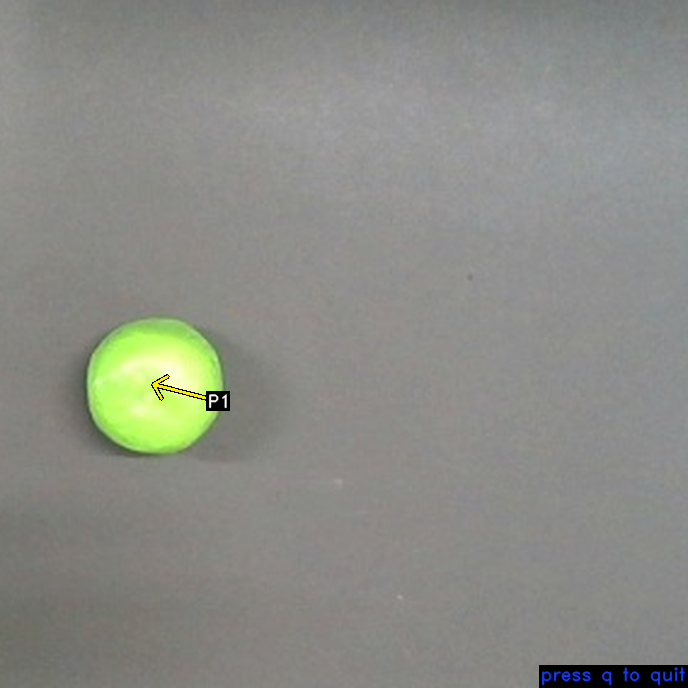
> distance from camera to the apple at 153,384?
approx. 51.3 cm
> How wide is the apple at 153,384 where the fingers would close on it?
approx. 7.8 cm
